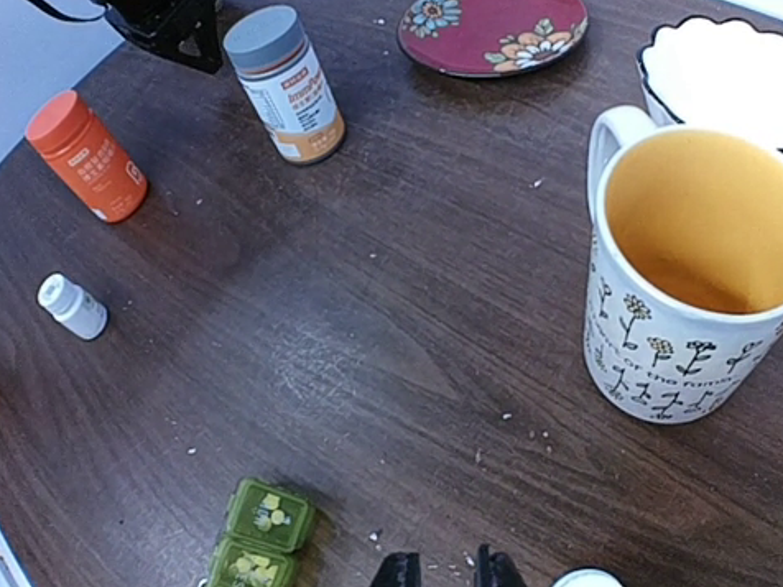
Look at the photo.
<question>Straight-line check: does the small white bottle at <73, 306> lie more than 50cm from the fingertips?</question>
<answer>No</answer>
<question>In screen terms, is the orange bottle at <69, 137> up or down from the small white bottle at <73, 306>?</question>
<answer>up</answer>
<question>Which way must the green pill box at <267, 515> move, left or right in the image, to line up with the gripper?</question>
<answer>right</answer>
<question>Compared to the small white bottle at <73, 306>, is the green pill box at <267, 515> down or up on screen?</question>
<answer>down</answer>
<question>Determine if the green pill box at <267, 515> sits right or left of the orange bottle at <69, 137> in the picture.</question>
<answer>right</answer>
